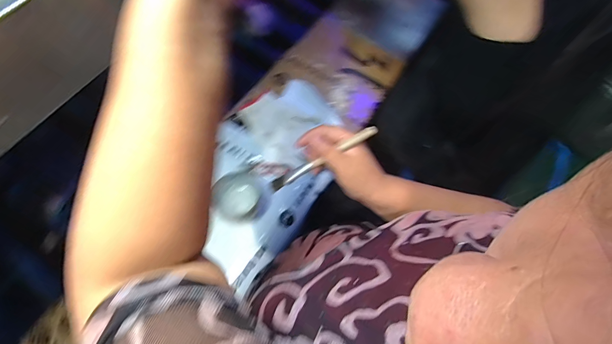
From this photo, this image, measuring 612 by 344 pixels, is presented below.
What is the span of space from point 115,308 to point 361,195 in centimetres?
30.6

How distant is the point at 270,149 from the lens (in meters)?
0.663

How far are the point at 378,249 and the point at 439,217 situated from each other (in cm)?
8.3

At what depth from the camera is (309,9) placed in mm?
916

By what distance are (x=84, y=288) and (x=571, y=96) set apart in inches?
51.80

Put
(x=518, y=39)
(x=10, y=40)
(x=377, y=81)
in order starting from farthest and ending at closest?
1. (x=377, y=81)
2. (x=518, y=39)
3. (x=10, y=40)

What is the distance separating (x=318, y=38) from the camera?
79.0 cm

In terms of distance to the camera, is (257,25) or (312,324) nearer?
(312,324)

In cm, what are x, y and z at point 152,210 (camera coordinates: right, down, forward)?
(-10.1, 2.5, 21.5)

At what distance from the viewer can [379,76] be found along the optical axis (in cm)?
79.0

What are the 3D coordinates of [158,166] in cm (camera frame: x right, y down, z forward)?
(-9.6, -0.3, 21.2)

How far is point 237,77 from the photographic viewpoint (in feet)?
2.722

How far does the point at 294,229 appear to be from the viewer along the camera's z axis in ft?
2.041

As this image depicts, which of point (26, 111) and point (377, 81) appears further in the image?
point (377, 81)

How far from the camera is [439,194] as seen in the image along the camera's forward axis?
45.6 cm

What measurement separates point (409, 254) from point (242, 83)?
2.211ft

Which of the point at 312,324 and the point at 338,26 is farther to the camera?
the point at 338,26

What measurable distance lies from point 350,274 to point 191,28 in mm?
219

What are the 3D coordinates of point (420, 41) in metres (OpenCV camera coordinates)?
(0.307, -0.352, 0.880)

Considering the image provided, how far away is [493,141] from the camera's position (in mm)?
795

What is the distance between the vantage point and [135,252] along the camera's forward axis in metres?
0.215

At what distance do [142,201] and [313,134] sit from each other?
0.244 m

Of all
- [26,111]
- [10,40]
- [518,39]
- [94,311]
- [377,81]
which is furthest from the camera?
[377,81]
